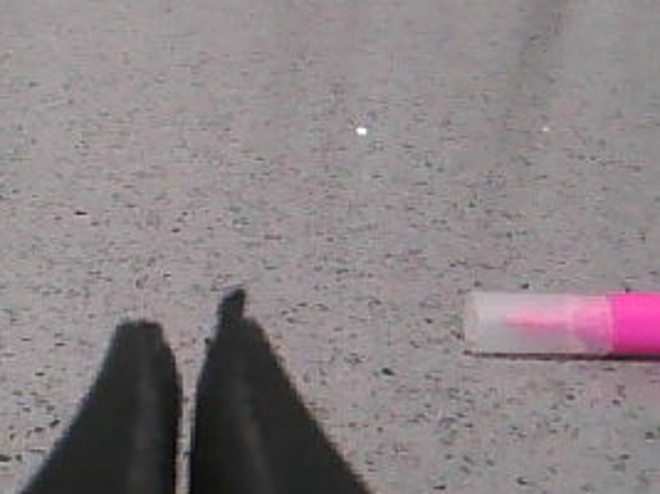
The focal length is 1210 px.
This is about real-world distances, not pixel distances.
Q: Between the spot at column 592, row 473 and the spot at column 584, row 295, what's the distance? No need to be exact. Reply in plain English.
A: Around 8 cm, point to point.
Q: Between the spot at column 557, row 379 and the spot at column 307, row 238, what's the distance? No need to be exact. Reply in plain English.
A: Around 9 cm, point to point.
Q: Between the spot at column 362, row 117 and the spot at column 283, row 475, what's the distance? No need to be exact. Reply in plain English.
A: Around 39 cm, point to point.
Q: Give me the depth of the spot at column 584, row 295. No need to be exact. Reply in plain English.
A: Depth: 36 cm.
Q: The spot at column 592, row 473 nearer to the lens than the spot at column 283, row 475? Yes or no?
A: No
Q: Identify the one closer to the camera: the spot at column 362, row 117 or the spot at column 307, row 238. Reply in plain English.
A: The spot at column 307, row 238 is in front.
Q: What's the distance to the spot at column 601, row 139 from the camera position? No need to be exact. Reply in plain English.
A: Maybe 47 cm.
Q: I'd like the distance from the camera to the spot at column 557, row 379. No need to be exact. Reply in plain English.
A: Its depth is about 32 cm.
